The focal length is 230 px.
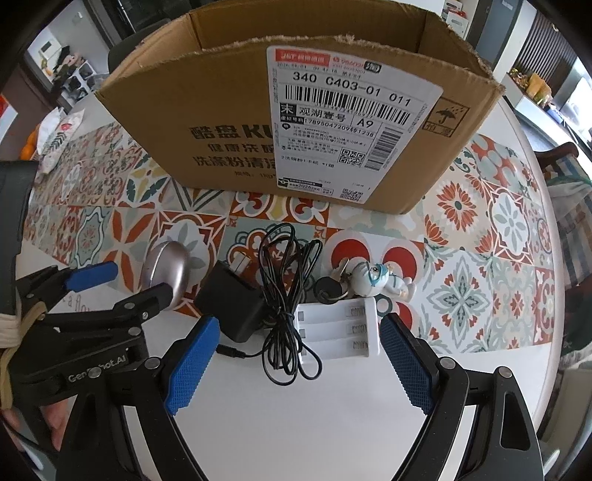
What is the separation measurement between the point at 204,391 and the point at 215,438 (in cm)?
5.1

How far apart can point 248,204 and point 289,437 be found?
214 millimetres

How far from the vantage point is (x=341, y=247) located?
0.618ft

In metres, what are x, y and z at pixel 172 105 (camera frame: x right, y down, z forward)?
(-0.074, -0.087, 0.096)

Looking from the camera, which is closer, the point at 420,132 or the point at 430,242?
the point at 420,132

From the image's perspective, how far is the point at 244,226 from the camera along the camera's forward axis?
19.9 centimetres

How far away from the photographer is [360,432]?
0.146 meters

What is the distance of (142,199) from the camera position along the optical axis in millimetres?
219

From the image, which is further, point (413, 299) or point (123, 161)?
point (123, 161)

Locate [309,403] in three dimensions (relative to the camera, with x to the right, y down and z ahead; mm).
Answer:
(8, 121, 157)

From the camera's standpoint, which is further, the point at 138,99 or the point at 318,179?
the point at 318,179

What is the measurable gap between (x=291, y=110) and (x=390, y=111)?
1.91 inches

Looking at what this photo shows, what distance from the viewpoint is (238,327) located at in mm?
150

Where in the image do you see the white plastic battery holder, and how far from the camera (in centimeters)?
(339, 328), 16.5 centimeters

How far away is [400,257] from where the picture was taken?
7.21 inches

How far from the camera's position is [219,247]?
0.196m

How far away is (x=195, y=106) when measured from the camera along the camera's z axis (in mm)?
98

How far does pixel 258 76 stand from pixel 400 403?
243 millimetres
